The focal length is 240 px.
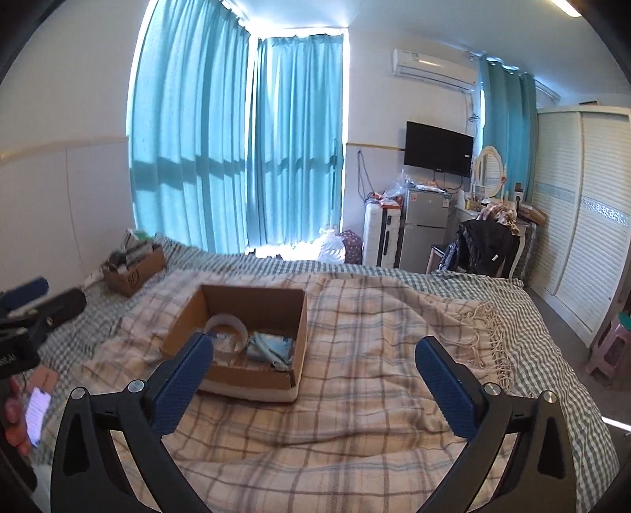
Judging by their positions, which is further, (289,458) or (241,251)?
(241,251)

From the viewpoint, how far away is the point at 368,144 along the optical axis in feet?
6.808

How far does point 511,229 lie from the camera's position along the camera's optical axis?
1135 mm

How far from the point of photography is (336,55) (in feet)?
5.858

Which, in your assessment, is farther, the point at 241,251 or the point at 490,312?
the point at 241,251

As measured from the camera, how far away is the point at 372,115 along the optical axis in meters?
1.946

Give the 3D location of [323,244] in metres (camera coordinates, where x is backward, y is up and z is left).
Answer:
(-1.861, 0.153, -0.064)

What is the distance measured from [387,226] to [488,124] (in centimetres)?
164.6

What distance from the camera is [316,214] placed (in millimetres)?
2511

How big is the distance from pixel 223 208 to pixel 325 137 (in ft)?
4.006

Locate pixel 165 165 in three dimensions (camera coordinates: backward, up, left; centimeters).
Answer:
(-106.0, 53.9, 81.3)

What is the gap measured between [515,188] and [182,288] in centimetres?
300.2

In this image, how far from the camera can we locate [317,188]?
7.895 feet

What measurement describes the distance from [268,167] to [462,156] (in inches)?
77.49

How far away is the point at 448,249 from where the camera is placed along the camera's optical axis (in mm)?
1381

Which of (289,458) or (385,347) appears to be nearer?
(289,458)

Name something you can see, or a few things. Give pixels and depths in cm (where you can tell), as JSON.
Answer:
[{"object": "phone", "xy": [35, 410]}, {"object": "open cardboard box", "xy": [252, 379], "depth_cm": 31.0}, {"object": "white tape ring", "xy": [226, 336]}]

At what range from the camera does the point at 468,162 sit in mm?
1924
